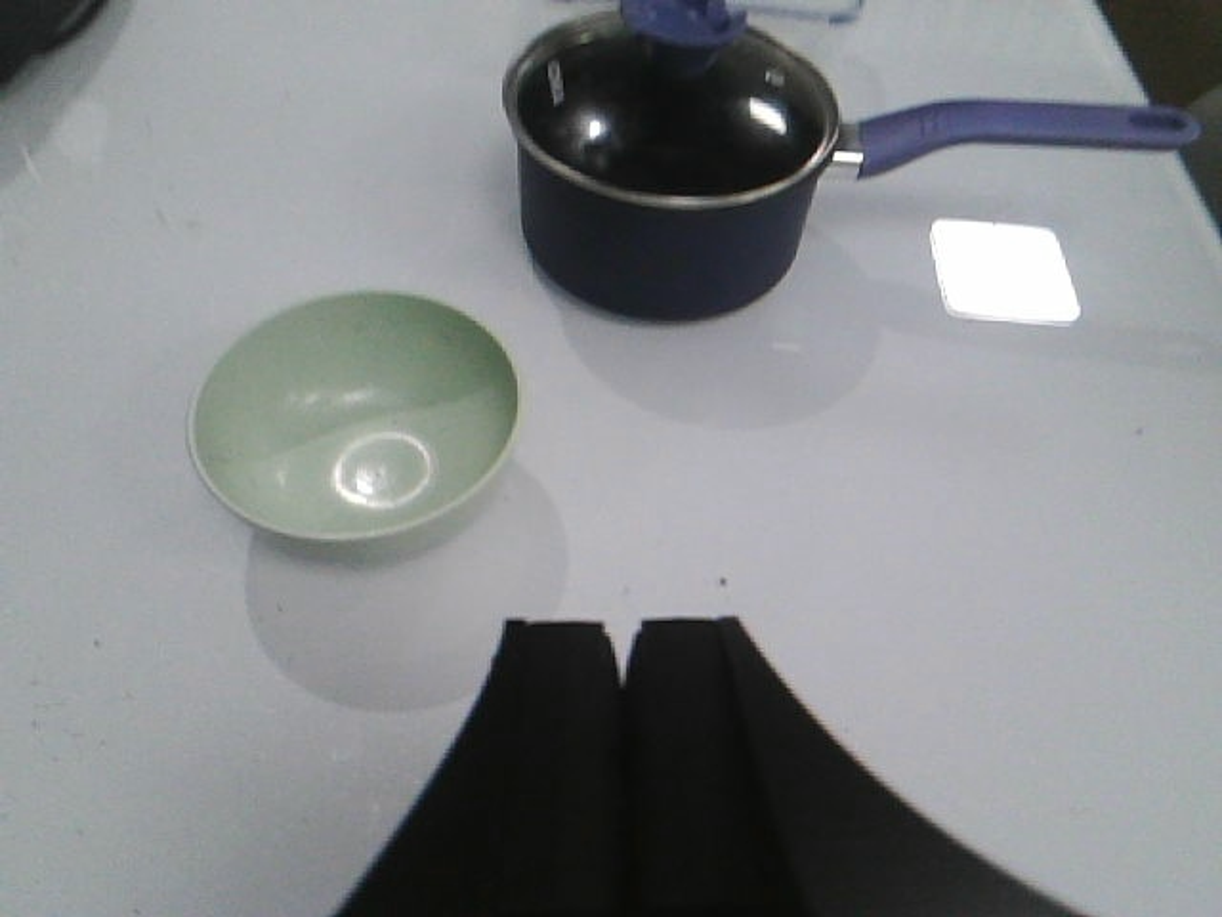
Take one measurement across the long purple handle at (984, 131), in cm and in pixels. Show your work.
Physical size ~ 16.1 cm
Edges: (859, 143), (1186, 114)
Apparent size = sqrt((1186 - 859)**2 + (143 - 114)**2) = 328 px
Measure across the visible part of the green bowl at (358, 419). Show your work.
Physical size ~ 13.3 cm
Edges: (192, 409), (516, 424)
Apparent size = sqrt((516 - 192)**2 + (424 - 409)**2) = 324 px
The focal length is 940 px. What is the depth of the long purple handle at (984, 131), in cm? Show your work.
Distance = focal length * physical size / apparent size = 940 * 16.1 / 328 = 46.1 cm
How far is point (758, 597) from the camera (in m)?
0.41
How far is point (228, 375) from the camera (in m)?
0.41
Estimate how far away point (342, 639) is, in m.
0.39
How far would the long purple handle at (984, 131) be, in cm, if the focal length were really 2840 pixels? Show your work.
Distance = focal length * physical size / apparent size = 2840 * 16.1 / 328 = 139.4 cm
